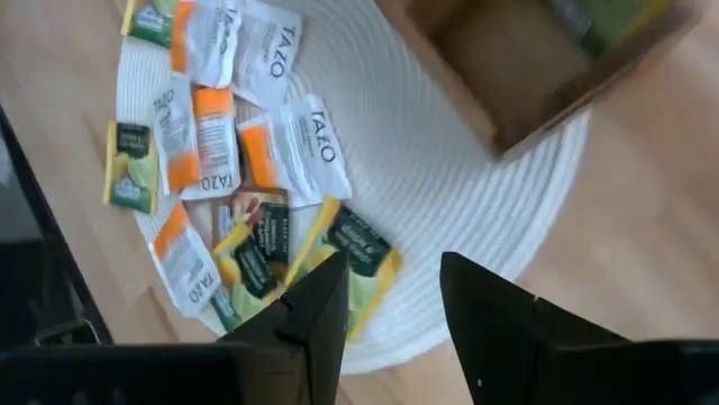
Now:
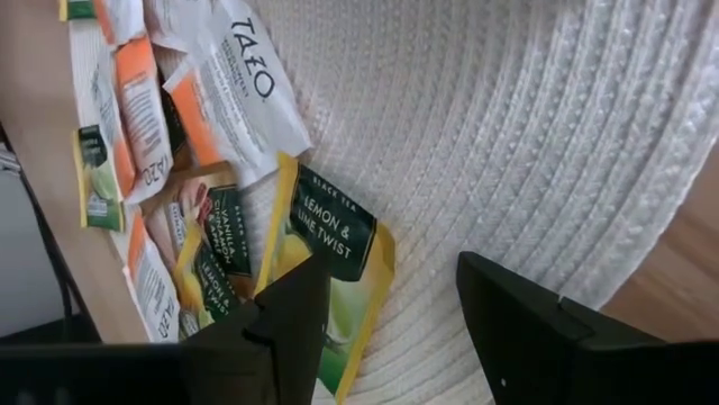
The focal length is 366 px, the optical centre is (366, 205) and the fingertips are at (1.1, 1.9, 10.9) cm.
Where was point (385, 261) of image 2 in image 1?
[392, 268]
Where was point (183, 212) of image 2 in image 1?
[233, 214]
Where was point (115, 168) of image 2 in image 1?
[167, 168]
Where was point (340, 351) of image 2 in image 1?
[354, 316]
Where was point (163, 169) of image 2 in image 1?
[225, 182]
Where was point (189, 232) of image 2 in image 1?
[236, 229]
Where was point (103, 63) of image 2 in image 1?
[181, 92]
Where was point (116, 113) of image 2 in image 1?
[191, 133]
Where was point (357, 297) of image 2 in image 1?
[370, 285]
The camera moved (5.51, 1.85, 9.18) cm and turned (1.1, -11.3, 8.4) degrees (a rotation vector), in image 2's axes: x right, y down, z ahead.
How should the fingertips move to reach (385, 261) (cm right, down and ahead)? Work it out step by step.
In image 1: (392, 268)
Lens distortion: small
With the camera's turn undone = (392, 268) rotated by (-1.1, 11.3, -8.4) degrees = (477, 268)
Shift in x = 477 - 385 = 92 px
Pixels from centre = 477 - 366 = 111 px
Depth = (focal length × move right - pixels from centre × move ahead) / shift = (366 × 5.51 - 111 × 9.18) / 92 = (2016.66 - 1018.98) / 92 = 997.68 / 92 = 10.8 cm
Right of the camera = (x - centre x) × depth / focal length = (385 - 366) × 10.8 / 366 = 0.6 cm
Down from the camera = (y - centre y) × depth / focal length = (261 - 205) × 10.8 / 366 = 1.7 cm
From the fingertips = (right, down, depth) - fingertips = (0.6, 1.7, 10.8) - (1.1, 1.9, 10.9) = (-0.5, -0.2, -0.1) cm
If I closed now, would that point be between the fingertips? yes
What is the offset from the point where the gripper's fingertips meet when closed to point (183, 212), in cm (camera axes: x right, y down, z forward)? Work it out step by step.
In image 1: (233, 214)
Lens distortion: small
With the camera's turn undone = (233, 214) rotated by (-1.1, 11.3, -8.4) degrees = (313, 234)
Shift in x = 313 - 183 = 130 px
Pixels from centre = 313 - 366 = -53 px
Depth = (focal length × move right - pixels from centre × move ahead) / shift = (366 × 5.51 - (-53) × 9.18) / 130 = (2016.66 - (-486.54)) / 130 = 2503.2 / 130 = 19.3 cm
Right of the camera = (x - centre x) × depth / focal length = (183 - 366) × 19.3 / 366 = -9.7 cm
Down from the camera = (y - centre y) × depth / focal length = (212 - 205) × 19.3 / 366 = 0.4 cm
From the fingertips = (right, down, depth) - fingertips = (-9.7, 0.4, 19.3) - (1.1, 1.9, 10.9) = (-10.8, -1.5, 8.4) cm
If I closed now, would that point be between the fingertips? no
